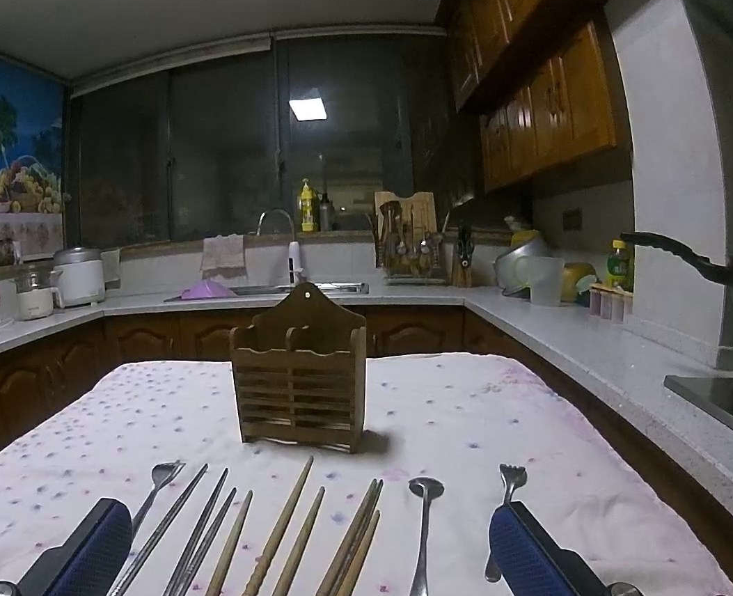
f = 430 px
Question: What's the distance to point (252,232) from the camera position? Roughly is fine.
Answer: The depth is 2.19 m.

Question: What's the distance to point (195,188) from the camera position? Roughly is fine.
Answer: The depth is 2.19 m.

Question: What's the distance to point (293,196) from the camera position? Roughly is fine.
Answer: The depth is 2.18 m.

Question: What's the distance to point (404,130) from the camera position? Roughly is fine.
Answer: The depth is 2.14 m.

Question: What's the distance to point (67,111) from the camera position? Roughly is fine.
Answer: The depth is 2.04 m.

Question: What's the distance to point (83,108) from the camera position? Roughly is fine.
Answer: The depth is 2.10 m.

